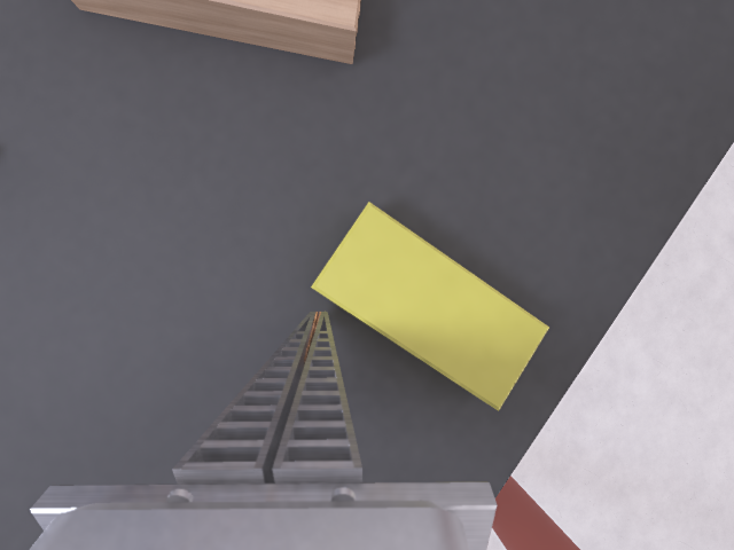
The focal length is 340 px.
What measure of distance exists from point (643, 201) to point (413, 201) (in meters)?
0.130

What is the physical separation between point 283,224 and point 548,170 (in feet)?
0.467

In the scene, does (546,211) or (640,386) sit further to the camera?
(640,386)

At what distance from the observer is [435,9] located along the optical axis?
17.8 centimetres

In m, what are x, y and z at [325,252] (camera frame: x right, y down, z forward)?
(-0.021, -0.011, 0.170)

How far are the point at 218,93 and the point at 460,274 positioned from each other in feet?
0.471

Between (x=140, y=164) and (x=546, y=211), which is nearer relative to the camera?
(x=140, y=164)

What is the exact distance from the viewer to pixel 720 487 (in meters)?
1.057

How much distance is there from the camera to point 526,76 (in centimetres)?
18.3

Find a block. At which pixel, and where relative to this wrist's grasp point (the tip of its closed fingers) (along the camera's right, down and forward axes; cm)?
(430, 306), offset (5.0, -0.6, -0.6)

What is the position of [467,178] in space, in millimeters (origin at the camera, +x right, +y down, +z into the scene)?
(52, -50, 179)

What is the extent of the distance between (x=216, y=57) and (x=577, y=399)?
1189 millimetres

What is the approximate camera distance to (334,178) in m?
0.171

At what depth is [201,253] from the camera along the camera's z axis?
0.535 feet

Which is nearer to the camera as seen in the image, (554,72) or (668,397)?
(554,72)

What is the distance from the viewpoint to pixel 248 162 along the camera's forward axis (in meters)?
0.166

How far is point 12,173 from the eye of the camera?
15.5 cm

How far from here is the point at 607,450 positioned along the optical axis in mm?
1017
